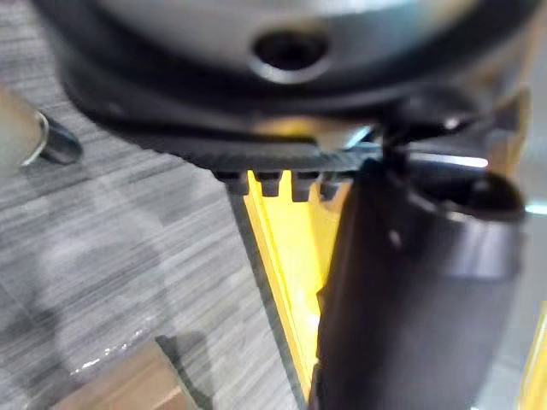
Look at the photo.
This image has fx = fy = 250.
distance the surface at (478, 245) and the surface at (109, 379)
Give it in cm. It comes to 73.1 centimeters.
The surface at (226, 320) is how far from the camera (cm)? Looks like 85.1 centimeters.
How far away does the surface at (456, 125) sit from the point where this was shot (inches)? 1.7 inches from the camera.
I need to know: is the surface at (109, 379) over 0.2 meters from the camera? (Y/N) Y
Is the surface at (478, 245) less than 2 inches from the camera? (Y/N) Y
